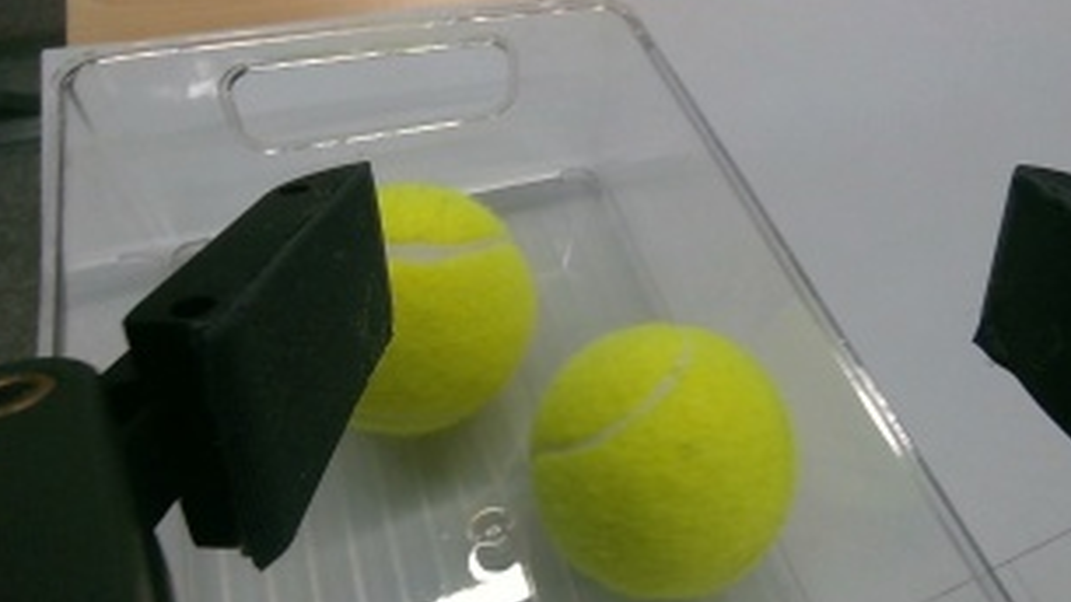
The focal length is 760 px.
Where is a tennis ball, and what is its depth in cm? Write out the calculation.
Pixel: (663, 442)
Opposite edges: (663, 327), (663, 596)
Apparent span = 596 - 327 = 269 px
True span ≈ 5.8 cm
Depth = focal length · true span / apparent span = 760 · 5.8 / 269 = 16.4 cm
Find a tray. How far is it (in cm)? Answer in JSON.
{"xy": [519, 103], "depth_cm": 26.0}
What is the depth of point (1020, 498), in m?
0.240
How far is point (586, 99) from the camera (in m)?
0.269
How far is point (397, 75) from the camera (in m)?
0.251
